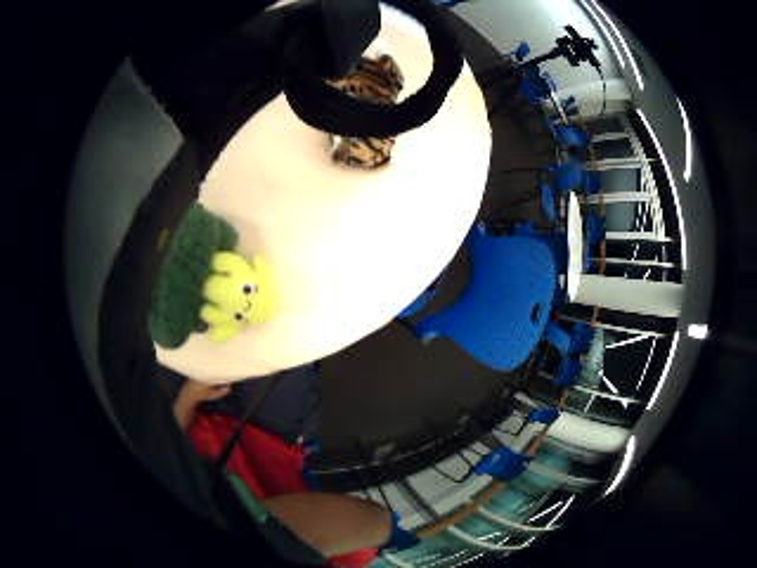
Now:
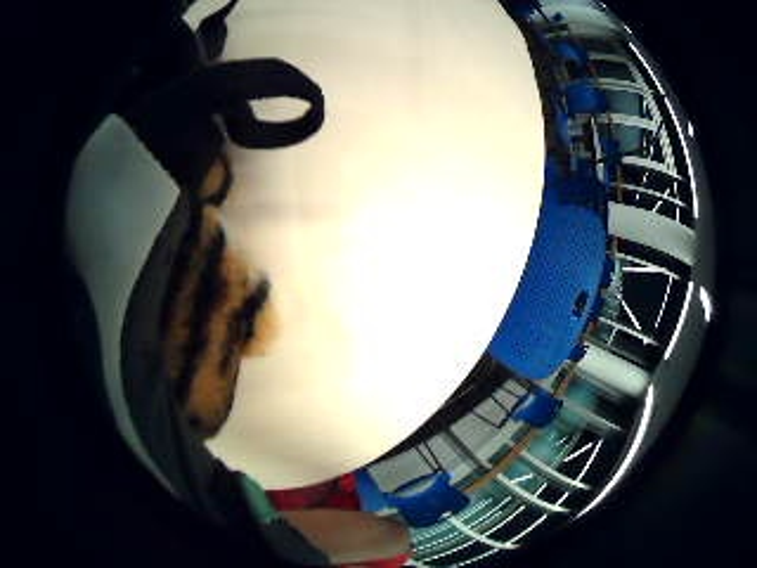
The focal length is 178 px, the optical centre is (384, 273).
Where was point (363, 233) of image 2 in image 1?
[407, 178]
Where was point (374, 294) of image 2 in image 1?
[406, 191]
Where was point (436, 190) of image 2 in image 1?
[425, 177]
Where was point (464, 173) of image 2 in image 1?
[433, 177]
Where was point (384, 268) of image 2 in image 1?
[410, 186]
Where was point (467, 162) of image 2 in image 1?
[434, 175]
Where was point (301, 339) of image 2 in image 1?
[386, 191]
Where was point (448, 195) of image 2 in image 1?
[427, 179]
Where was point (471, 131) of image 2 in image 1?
[438, 168]
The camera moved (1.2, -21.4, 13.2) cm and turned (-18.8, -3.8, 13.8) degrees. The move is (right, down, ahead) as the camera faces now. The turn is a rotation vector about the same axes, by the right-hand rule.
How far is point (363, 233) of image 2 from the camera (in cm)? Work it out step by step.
Same point in image 1: (407, 178)
Lens distortion: too large to triangulate
Depth by eye ≈ 6.0 cm
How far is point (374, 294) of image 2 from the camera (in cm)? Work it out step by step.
Same point in image 1: (406, 191)
Lens distortion: small
With the camera's turn undone = (406, 191) rotated by (18.8, 3.8, -13.8) degrees = (391, 98)
Disparity in y = 98 - 294 = -196 px
Pixels from centre = 98 - 273 = -175 px
Depth = (focal length * move down - pixels from centre * move ahead) / disparity = (178 * (-21.4) - (-175) * 13.2) / (-196) = (-3809.2 - (-2310)) / (-196) = -1499.2 / (-196) = 7.6 cm
